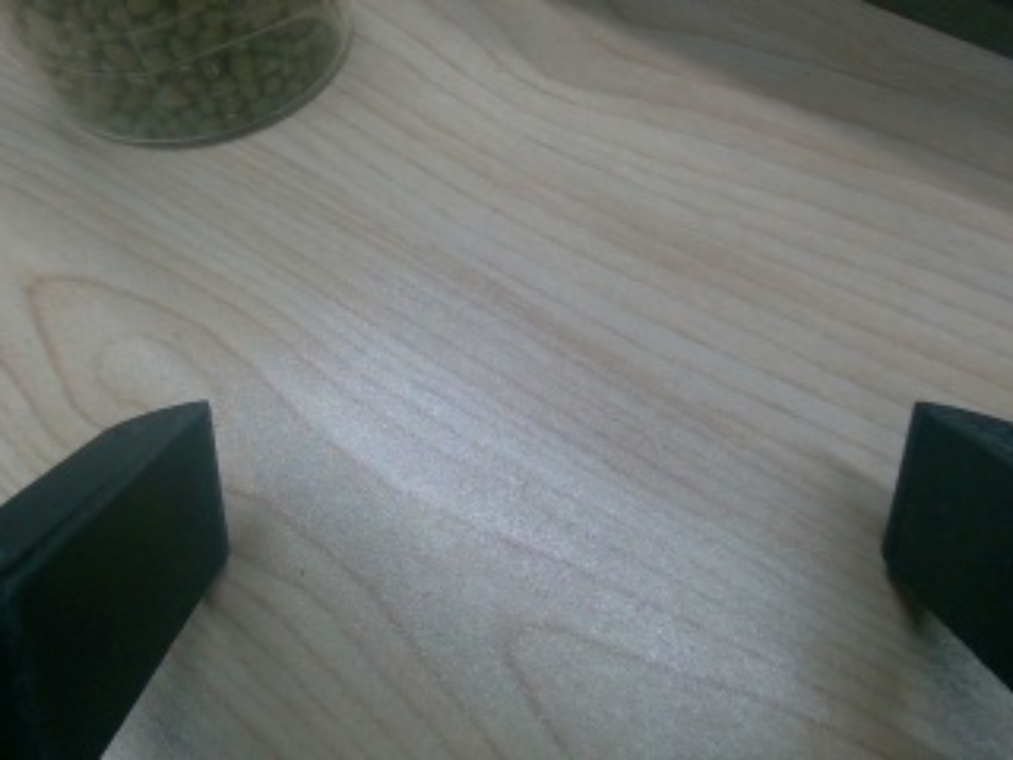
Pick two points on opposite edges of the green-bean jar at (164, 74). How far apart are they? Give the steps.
True size ≈ 4.5 cm
Edges: (45, 74), (333, 74)
Size in the image = 333 - 45 = 288 px
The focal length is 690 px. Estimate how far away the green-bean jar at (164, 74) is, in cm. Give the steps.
Depth = focal length · true size / size in the image = 690 · 4.5 / 288 = 10.8 cm
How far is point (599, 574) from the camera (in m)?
0.083
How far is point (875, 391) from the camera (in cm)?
9.5
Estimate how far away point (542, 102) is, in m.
0.123
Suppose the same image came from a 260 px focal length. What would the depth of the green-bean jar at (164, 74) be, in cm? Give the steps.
Depth = focal length · true size / size in the image = 260 · 4.5 / 288 = 4.1 cm
